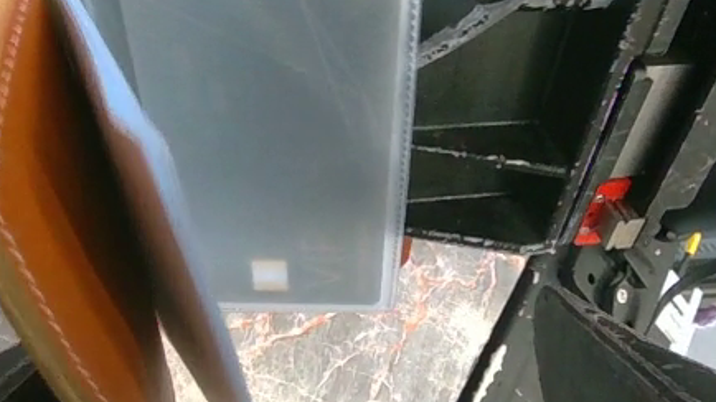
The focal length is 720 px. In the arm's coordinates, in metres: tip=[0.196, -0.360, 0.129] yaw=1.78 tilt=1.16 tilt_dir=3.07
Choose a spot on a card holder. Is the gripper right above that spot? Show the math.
Card holder: pixel (32, 186)
Where the gripper would land: (152, 329)
Error right in the picture: about -0.068 m
Error up in the picture: about 0.008 m
Picture right, in the arm's axes = (cos(yaw), sin(yaw)) = (cos(1.78), sin(1.78)) = (-0.208, 0.978)
Picture up, in the arm's axes = (-sin(yaw), cos(yaw)) = (-0.978, -0.208)
Move = error right * picture right + error up * picture up = -0.068 * (-0.208, 0.978) + 0.008 * (-0.978, -0.208) = (0.006, -0.068) m
Target = tip + move = (0.196, -0.360) + (0.006, -0.068) = (0.202, -0.428) m
Length of the move = sqrt(0.006^2 + (-0.068)^2) = 0.068 m
Lined up (within 0.02 m)? 0.068 >= 0.02, so no
